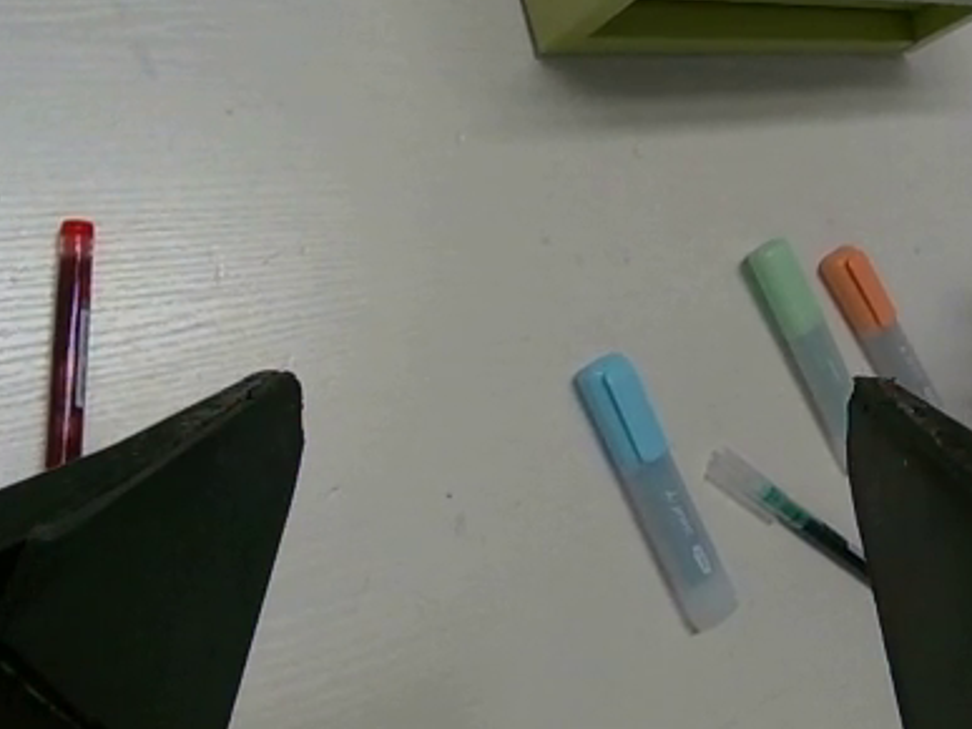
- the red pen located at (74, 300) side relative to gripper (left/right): left
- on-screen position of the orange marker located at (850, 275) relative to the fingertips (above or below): above
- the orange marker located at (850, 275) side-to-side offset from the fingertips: 12.8cm to the right
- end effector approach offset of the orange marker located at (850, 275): 23.9cm
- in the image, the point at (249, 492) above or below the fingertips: below
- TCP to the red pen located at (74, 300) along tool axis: 10.4cm
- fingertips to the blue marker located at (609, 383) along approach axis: 13.8cm
